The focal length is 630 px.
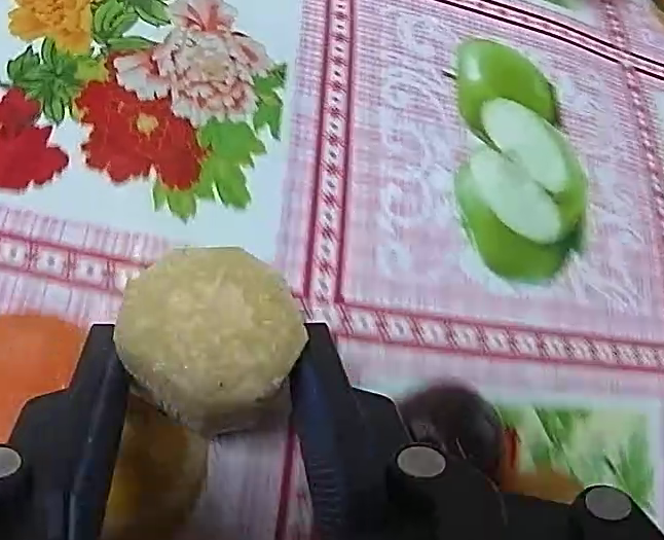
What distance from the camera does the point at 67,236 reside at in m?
0.138

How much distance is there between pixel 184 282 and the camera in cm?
10.7

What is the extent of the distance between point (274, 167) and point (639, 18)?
0.196 m

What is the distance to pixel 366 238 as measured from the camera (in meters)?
0.163

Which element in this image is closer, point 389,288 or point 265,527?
point 265,527

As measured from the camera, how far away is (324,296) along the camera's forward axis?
153 millimetres

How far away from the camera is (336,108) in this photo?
0.575 feet

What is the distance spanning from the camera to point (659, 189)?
0.677ft

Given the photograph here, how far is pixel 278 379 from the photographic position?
0.108 m

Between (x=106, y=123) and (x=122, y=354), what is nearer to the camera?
(x=122, y=354)

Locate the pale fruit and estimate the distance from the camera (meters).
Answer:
[211, 351], 0.102 meters

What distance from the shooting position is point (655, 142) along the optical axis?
216 mm

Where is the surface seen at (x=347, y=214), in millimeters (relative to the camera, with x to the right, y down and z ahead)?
(4, -14, 164)

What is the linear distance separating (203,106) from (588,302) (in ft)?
0.407

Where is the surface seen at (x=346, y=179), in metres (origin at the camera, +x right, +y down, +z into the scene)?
(0.004, -0.024, 0.168)

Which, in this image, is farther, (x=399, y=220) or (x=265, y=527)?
(x=399, y=220)

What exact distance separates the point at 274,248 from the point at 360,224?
2.4 centimetres

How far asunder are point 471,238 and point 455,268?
0.011m
